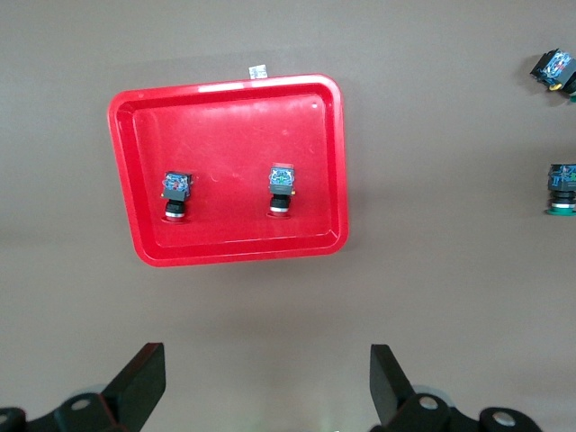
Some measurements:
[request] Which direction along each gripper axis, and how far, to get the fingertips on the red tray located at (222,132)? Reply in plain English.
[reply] Along the gripper's own axes, the red tray is offset from the fingertips by 9.2 cm to the left, 16.1 cm up and 37.4 cm forward.
